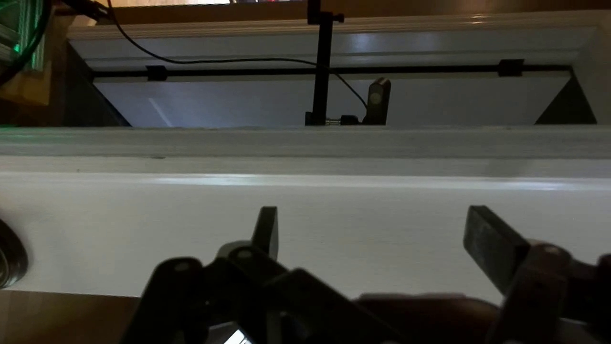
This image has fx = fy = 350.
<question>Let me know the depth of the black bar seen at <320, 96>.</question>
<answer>2 ft</answer>
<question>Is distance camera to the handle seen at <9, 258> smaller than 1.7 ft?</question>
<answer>Yes</answer>
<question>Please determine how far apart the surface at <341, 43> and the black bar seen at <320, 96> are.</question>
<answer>3 ft</answer>
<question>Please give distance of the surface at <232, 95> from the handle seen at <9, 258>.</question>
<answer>5 ft</answer>
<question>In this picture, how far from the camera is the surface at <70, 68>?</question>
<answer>5 ft</answer>
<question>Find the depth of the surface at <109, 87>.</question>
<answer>5 ft</answer>
